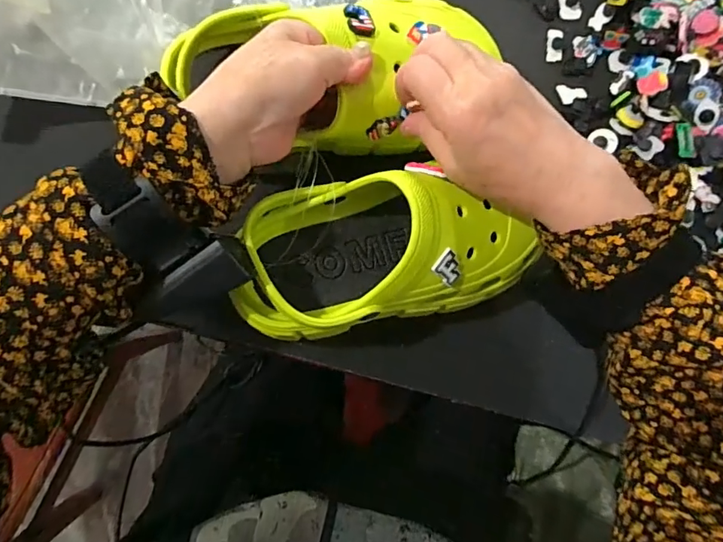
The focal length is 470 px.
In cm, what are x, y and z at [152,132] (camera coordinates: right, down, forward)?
(-10.6, -7.1, 24.2)

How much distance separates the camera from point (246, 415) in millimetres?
582

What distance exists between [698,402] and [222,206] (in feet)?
0.960

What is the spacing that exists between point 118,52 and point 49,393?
26.9 cm

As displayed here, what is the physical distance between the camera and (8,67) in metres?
0.364

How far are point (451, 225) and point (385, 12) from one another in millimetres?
156

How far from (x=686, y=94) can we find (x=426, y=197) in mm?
301

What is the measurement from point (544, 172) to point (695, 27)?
0.301 m

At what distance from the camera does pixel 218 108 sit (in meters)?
0.251

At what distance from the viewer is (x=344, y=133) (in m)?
0.311

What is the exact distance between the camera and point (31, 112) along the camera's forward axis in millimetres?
405

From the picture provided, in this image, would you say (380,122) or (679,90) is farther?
(679,90)

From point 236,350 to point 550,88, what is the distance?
1.466 ft

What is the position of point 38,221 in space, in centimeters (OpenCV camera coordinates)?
(-16.5, -2.5, 24.1)

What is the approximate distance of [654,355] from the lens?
0.276 metres

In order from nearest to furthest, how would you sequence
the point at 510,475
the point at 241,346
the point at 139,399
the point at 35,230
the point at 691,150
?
the point at 35,230
the point at 691,150
the point at 241,346
the point at 510,475
the point at 139,399

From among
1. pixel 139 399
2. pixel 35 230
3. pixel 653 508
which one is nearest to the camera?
pixel 35 230

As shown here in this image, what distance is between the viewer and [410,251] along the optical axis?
29.5 cm

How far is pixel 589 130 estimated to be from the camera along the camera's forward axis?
433mm

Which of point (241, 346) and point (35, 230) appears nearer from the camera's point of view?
point (35, 230)

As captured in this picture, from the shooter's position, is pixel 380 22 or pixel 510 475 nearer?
pixel 380 22

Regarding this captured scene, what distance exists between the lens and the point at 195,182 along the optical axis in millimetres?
254

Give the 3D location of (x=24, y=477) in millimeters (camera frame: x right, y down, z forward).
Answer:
(-476, 291, 669)
